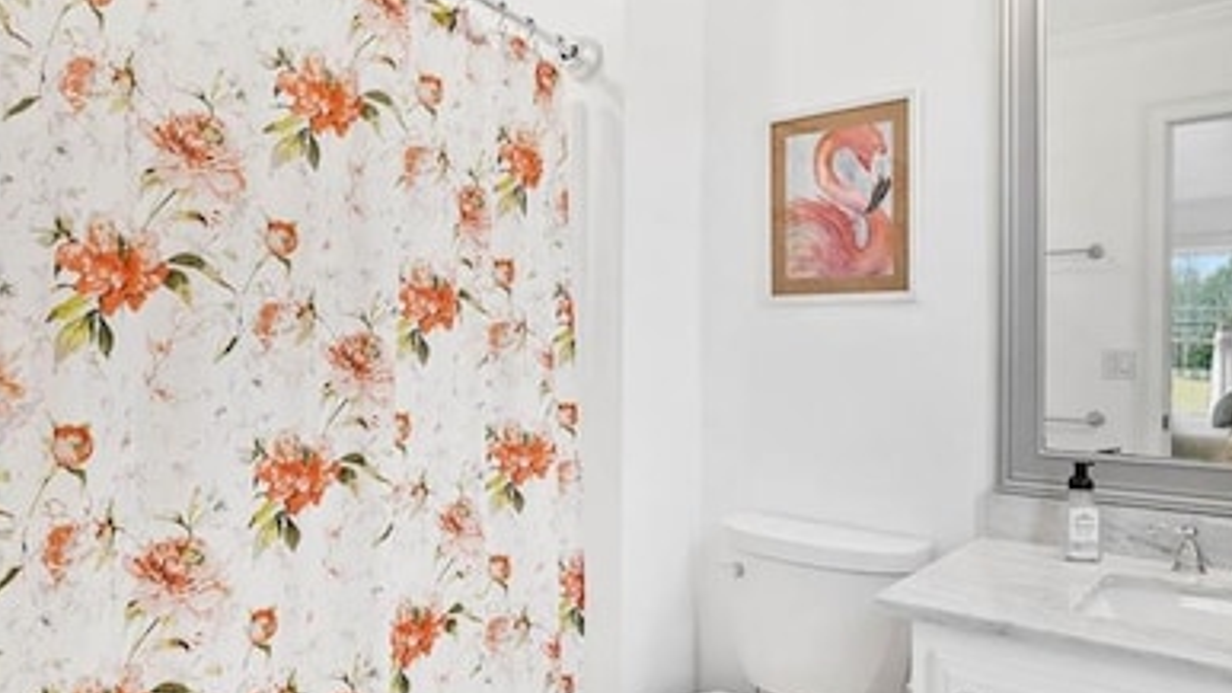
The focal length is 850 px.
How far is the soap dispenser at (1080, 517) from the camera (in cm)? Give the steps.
Edges: (1082, 460), (1082, 562)
Real size ≈ 18.3 cm
Size in pixels = 562 - 460 = 102 px
Depth = focal length × real size / size in pixels = 850 × 18.3 / 102 = 152.5 cm
